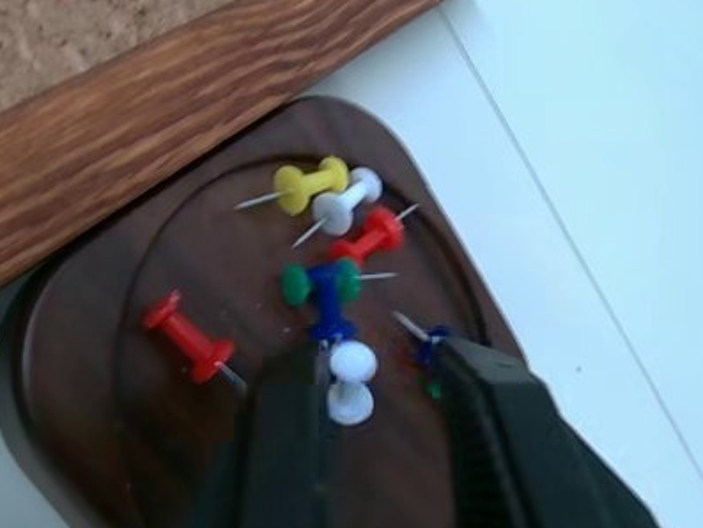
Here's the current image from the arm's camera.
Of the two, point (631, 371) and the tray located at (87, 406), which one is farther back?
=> point (631, 371)
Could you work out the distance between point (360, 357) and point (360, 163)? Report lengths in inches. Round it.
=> 2 inches
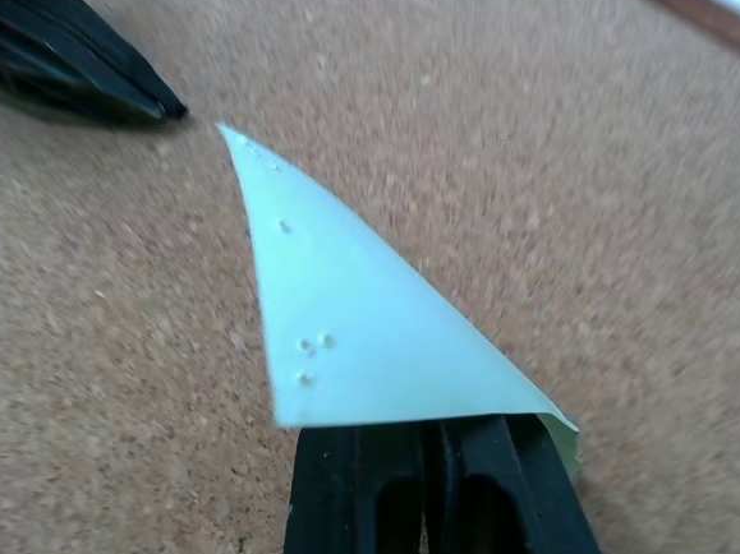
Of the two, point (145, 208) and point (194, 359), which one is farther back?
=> point (145, 208)
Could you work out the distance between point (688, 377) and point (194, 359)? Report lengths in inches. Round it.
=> 4 inches
